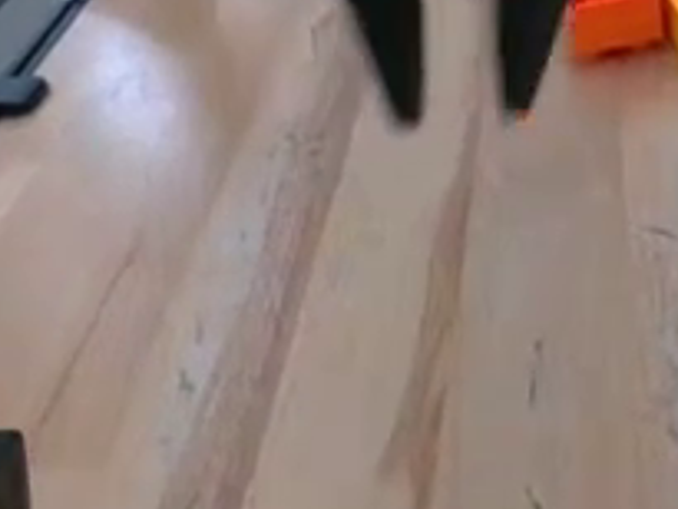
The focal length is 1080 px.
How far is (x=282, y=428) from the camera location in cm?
28.4

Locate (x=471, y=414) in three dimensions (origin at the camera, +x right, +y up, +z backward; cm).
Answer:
(3.3, -4.0, -27.1)

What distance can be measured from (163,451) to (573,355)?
11.1cm

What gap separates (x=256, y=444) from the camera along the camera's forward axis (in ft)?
0.924

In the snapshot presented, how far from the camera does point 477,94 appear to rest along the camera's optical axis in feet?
1.310

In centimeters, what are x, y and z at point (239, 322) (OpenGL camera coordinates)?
(-3.1, -2.1, -32.6)

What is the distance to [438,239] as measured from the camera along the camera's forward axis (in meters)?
0.334

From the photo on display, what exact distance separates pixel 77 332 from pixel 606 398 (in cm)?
16.9

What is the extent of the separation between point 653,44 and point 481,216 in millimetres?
107

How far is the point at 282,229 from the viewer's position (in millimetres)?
359

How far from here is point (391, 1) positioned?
240mm

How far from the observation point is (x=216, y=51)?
0.491 metres

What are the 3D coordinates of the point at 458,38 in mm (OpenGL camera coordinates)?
(47, 86, -437)

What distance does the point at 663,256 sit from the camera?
301 mm

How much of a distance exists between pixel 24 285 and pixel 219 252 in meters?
0.074

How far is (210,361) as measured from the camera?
0.314m
